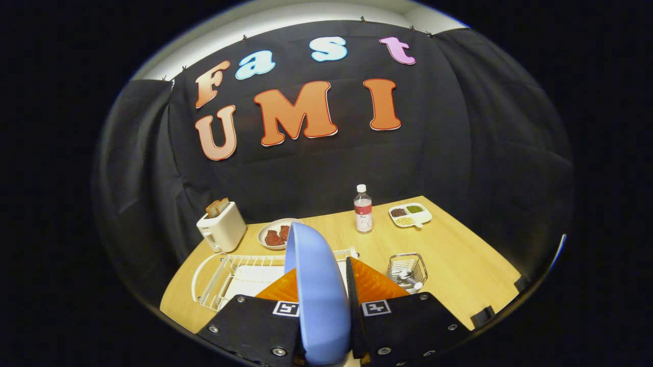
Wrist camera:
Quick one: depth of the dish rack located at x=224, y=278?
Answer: ~372 mm
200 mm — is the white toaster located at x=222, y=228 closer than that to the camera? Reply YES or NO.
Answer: NO
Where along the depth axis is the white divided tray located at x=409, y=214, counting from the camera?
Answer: ~577 mm
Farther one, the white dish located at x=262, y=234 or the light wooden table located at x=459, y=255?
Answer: the white dish
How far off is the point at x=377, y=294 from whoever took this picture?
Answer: ~81 mm
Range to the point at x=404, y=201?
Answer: ~740 mm
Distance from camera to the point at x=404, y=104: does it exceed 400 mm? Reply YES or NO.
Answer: YES
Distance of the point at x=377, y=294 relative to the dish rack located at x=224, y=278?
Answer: ~524 mm
